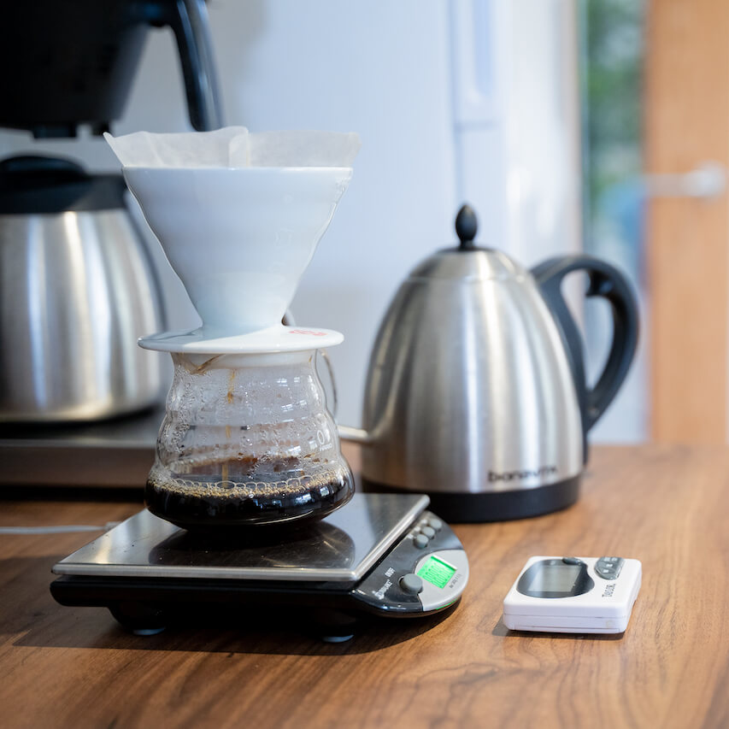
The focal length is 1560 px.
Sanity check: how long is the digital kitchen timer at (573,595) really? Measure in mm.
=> 71 millimetres.
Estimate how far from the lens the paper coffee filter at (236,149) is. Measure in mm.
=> 782 millimetres.
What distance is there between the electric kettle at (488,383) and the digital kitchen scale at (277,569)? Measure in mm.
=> 219 millimetres.
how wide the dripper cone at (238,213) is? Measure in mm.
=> 119 millimetres.
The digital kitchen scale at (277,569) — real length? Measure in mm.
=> 212 millimetres.
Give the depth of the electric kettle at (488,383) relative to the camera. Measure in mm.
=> 949 millimetres.
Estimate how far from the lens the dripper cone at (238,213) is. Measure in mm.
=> 767 millimetres.
